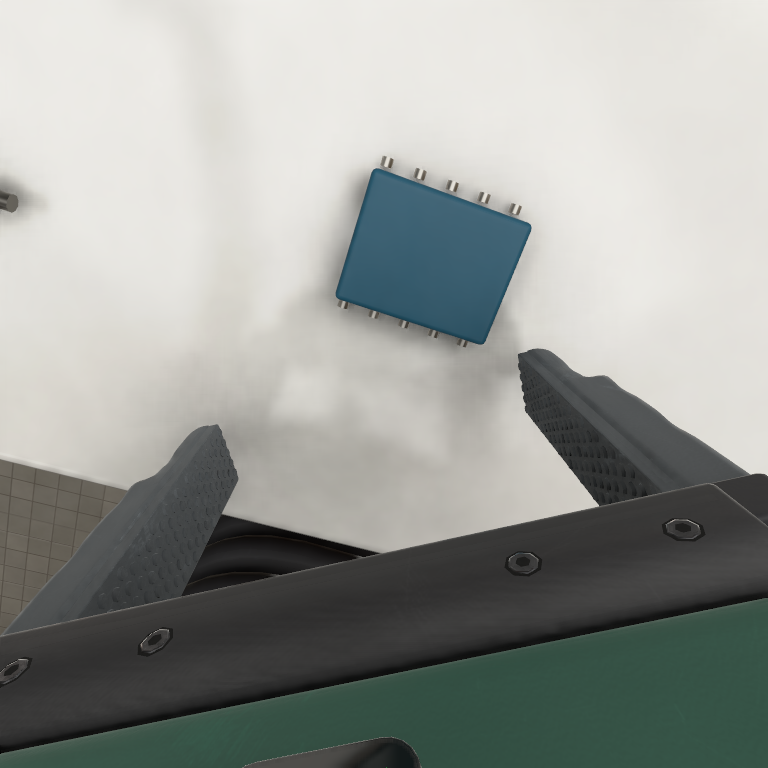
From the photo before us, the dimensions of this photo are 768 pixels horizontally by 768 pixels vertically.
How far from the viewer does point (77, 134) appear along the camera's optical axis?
16.8 cm

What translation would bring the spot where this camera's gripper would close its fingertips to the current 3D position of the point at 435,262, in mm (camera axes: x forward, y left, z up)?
(-17, -21, 53)

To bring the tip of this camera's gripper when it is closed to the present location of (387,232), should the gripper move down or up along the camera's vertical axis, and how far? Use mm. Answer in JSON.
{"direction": "up", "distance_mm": 62}

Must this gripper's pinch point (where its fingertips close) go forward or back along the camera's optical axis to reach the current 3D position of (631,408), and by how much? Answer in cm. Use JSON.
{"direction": "back", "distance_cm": 6.6}

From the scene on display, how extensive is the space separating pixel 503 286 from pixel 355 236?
2.08 inches

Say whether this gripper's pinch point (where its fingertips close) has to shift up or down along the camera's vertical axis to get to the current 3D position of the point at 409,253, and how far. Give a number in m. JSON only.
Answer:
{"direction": "up", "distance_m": 0.056}

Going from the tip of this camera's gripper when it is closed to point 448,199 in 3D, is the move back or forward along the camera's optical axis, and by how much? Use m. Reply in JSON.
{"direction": "back", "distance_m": 0.024}

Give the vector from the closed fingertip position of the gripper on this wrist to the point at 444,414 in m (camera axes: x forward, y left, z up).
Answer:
(0.022, -0.029, 0.000)

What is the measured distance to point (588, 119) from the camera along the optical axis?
0.561 ft

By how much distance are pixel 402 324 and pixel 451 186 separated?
0.051 meters

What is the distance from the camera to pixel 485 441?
0.212m

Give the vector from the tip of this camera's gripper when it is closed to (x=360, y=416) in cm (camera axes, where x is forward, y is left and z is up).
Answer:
(2.1, 0.6, -0.1)

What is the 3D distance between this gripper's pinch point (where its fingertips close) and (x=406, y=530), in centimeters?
6.8

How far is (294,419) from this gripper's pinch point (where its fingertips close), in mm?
39

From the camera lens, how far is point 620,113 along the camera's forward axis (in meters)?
0.171

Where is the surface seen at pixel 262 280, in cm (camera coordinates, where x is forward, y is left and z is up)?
(18.6, 4.5, 3.8)

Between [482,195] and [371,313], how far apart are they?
0.057 m

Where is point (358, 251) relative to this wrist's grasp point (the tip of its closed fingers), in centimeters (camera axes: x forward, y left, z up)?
(-1.9, 0.4, 5.6)

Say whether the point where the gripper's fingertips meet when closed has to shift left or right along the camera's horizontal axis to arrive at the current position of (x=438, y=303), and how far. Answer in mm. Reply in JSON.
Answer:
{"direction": "right", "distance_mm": 23}

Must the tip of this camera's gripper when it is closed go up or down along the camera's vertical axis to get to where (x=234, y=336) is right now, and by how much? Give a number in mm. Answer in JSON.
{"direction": "up", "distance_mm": 31}
